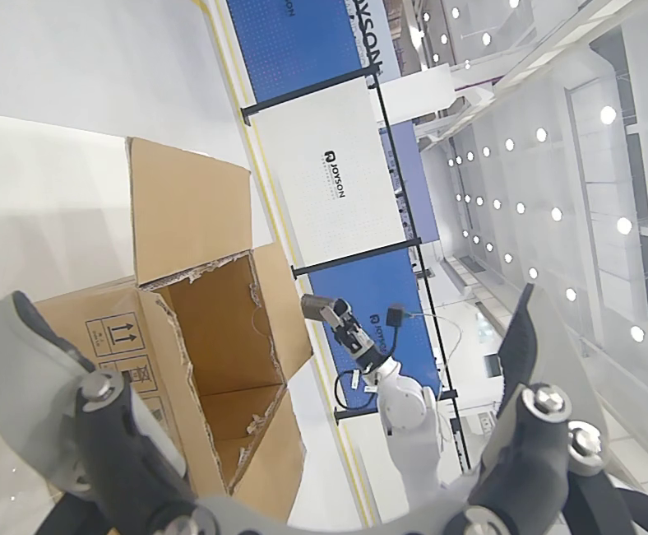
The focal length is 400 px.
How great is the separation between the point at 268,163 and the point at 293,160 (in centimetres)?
21.4

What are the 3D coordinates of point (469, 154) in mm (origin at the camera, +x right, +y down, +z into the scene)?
(2745, -2127, 7325)

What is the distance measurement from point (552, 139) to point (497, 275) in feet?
8.668

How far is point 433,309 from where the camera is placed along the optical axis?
3.418 meters

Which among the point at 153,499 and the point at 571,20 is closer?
the point at 153,499

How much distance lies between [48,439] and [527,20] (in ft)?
22.915

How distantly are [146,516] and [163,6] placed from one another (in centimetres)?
287.2

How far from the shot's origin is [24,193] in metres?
0.425

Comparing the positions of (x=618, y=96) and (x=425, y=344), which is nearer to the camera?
(x=425, y=344)

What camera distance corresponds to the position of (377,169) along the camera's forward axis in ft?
10.223

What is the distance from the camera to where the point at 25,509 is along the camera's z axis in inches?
13.40

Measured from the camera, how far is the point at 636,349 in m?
4.955

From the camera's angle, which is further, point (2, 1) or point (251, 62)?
point (251, 62)

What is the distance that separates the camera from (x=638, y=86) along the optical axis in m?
4.296

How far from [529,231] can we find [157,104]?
21.667ft

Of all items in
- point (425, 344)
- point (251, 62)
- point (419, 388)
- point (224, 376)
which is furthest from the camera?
point (425, 344)

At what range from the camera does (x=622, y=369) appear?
5.122m

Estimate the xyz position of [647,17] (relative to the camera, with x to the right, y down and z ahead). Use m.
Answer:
(3.603, -2.788, 4.073)

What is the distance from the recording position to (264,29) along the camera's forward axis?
119.39 inches

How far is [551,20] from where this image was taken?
4.640 m

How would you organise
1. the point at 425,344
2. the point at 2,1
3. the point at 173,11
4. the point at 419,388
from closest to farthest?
1. the point at 419,388
2. the point at 2,1
3. the point at 173,11
4. the point at 425,344

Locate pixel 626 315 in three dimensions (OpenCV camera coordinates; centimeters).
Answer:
(405.7, 64.3, 504.6)

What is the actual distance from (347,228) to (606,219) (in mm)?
4044
